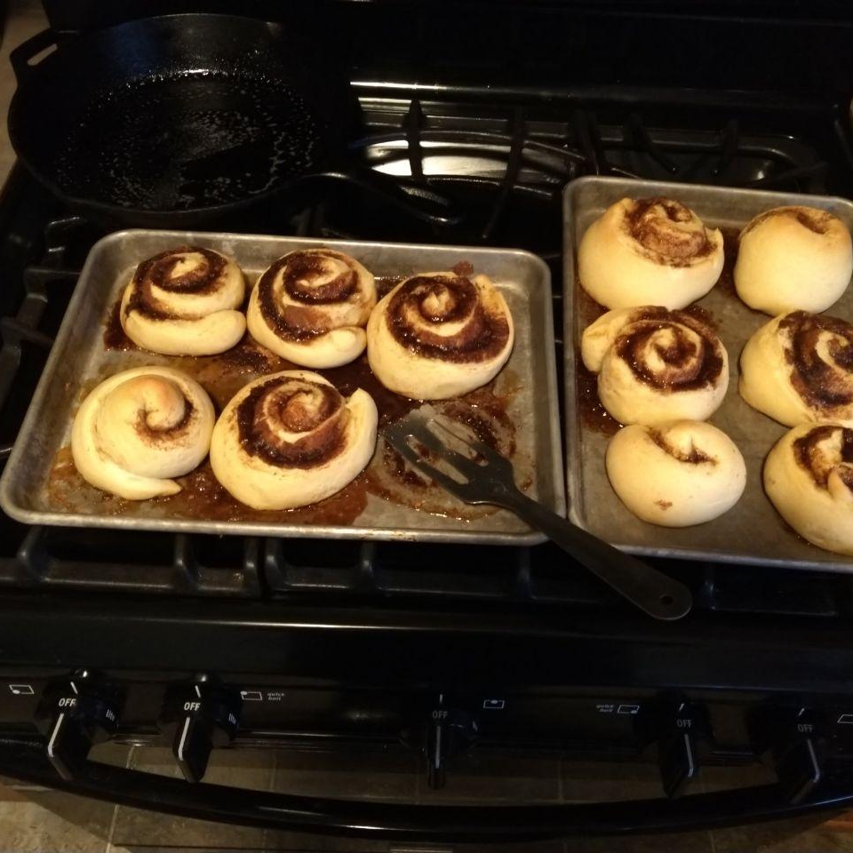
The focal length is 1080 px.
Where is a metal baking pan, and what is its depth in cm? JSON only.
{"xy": [221, 376], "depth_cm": 78.2}
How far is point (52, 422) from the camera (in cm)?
73.4
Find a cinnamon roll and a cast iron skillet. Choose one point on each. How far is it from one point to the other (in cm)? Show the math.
Cinnamon roll: at (291, 441), depth ~ 70.1 cm
Cast iron skillet: at (188, 121), depth ~ 87.4 cm
Offset across the image ~ 27.8 cm
Depth offset = 87.4 - 70.1 = 17.3 cm
Distance = sqrt(offset across the image**2 + depth offset**2) = sqrt(27.8**2 + 17.3**2) = 32.7 cm
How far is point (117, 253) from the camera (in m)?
0.804
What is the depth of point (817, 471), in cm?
70.4
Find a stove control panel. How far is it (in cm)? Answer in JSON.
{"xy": [458, 726], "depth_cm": 68.0}
